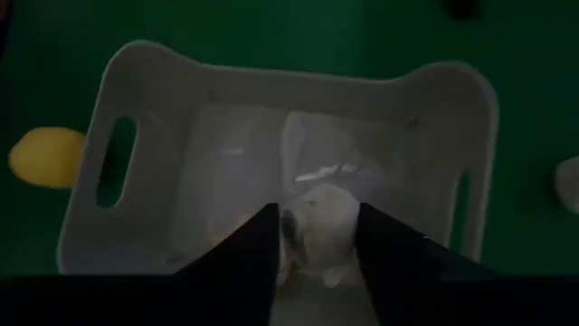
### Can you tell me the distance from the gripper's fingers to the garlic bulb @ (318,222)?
1.3 centimeters

